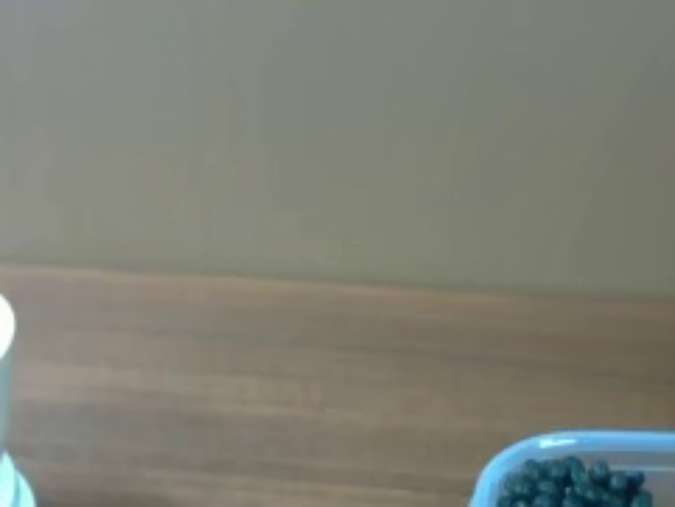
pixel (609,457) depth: 317 mm.
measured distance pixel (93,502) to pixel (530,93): 348 mm.
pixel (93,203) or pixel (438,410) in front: Pixel (438,410).
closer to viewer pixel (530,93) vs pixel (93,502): Pixel (93,502).
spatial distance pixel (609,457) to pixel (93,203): 451 mm.
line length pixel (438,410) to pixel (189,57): 286 mm.
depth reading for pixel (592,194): 587 mm.
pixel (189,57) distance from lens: 615 mm.
